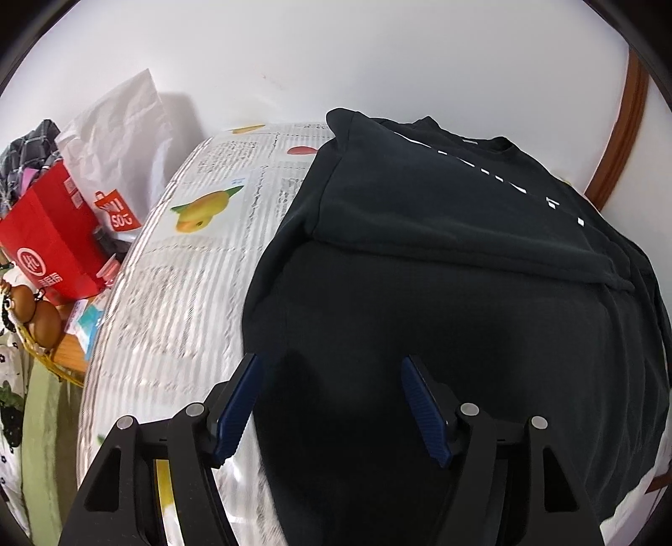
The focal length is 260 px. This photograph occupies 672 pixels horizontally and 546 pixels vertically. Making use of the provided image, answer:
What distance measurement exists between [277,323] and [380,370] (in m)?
0.069

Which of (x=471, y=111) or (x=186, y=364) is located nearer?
(x=186, y=364)

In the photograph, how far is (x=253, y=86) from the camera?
0.315 meters

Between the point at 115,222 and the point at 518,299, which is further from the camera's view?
the point at 115,222

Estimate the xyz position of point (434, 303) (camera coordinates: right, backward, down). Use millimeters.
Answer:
(72, -169, 10)

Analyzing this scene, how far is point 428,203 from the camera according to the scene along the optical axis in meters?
0.209

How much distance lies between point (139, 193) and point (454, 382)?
0.479 metres

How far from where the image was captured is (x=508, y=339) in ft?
0.503

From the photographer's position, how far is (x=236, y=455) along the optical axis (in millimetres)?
118

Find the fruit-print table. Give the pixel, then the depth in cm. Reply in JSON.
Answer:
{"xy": [177, 293], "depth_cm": 17.7}

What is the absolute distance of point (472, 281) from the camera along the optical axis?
181 mm

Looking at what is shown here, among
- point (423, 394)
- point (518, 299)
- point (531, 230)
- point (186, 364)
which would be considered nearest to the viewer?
point (423, 394)

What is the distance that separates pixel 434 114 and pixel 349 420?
0.479 meters

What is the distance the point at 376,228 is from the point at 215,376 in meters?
0.152

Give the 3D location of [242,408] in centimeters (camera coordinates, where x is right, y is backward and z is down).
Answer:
(-3.4, -8.8, 4.6)

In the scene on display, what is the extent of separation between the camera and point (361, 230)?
0.618ft

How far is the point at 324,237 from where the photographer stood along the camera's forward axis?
192 mm

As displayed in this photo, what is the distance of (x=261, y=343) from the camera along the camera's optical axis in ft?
0.503
